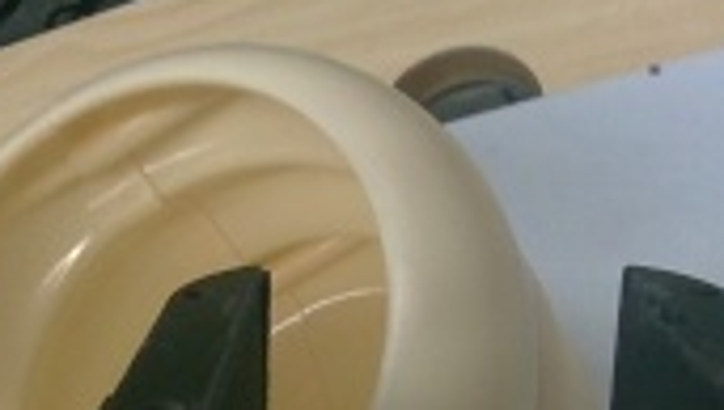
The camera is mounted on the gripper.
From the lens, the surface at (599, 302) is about 0.202 m away.
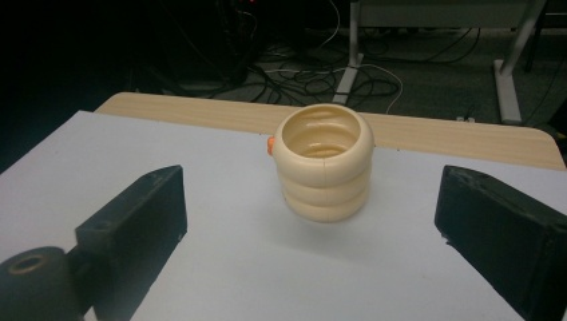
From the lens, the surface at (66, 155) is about 0.486 m away.
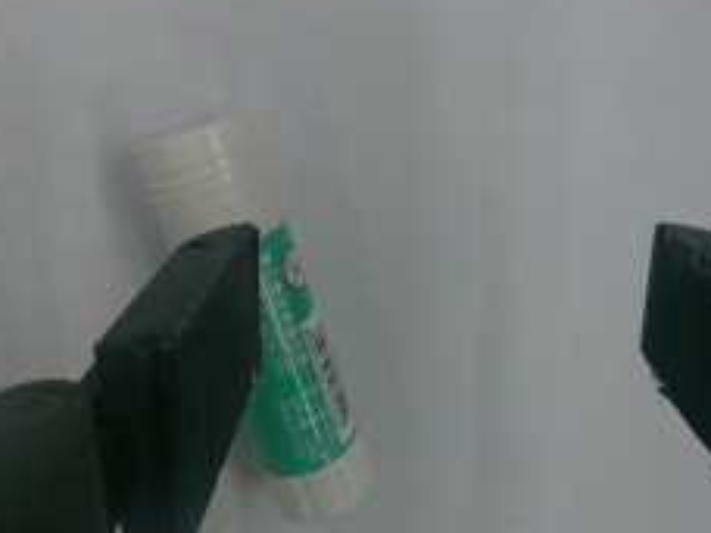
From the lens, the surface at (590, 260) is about 0.218 m away.
